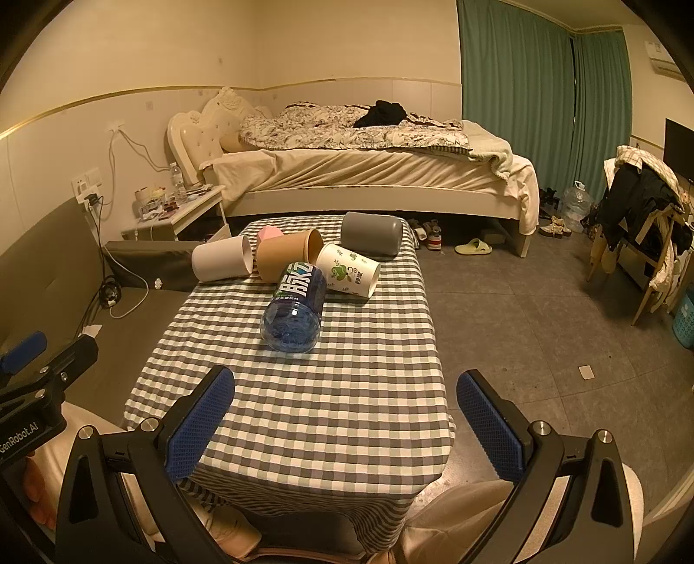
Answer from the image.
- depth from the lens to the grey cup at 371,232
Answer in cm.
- 45.4 centimetres
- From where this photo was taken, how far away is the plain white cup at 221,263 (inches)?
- 16.3 inches
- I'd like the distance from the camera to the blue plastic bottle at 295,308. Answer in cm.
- 29.0 centimetres
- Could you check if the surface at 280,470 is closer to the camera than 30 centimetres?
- Yes
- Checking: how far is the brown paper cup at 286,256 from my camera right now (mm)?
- 373 millimetres
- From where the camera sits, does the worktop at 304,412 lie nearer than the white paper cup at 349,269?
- Yes
